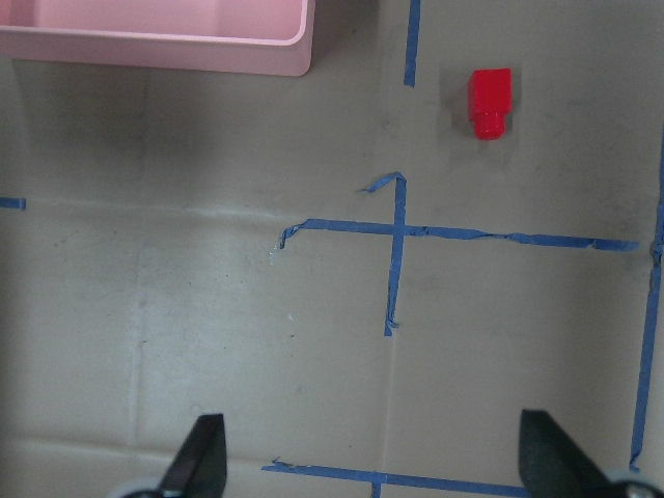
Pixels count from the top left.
From the viewpoint of this photo, the point at (271, 202) is 466 mm away.
The point at (266, 97) lies at roughly 462 mm from the camera.
Relative to the camera, the point at (107, 238) sits at a depth of 478 mm.
Measured in 3D, the distance from the point at (317, 445) to the point at (610, 139) is 400 mm.
